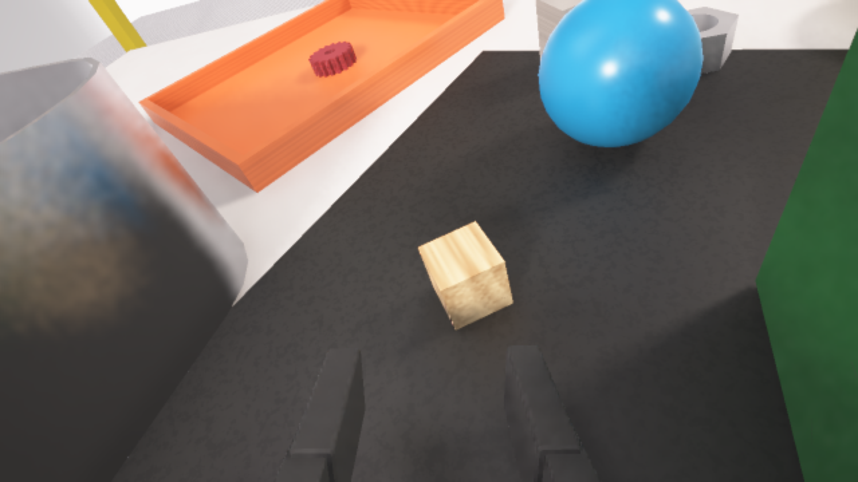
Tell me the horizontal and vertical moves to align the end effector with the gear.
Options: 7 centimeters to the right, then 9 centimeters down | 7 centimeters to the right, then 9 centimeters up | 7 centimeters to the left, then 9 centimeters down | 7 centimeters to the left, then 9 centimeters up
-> 7 centimeters to the left, then 9 centimeters up
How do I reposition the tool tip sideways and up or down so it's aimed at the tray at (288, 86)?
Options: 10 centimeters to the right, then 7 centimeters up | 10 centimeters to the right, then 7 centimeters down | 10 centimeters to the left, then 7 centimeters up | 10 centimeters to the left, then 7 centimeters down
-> 10 centimeters to the left, then 7 centimeters up
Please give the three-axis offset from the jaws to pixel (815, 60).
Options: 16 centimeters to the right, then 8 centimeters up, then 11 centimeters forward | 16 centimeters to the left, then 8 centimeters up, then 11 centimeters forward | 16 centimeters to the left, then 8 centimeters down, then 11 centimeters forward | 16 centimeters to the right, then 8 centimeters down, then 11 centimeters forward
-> 16 centimeters to the right, then 8 centimeters up, then 11 centimeters forward
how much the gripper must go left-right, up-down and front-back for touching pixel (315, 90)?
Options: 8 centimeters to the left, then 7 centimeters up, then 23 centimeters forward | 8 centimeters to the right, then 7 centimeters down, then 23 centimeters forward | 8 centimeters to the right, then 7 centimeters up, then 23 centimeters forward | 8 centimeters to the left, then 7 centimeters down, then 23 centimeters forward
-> 8 centimeters to the left, then 7 centimeters up, then 23 centimeters forward
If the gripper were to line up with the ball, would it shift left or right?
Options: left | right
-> right
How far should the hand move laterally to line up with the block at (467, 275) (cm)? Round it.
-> 1 centimeter to the right
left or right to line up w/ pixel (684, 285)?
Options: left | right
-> right
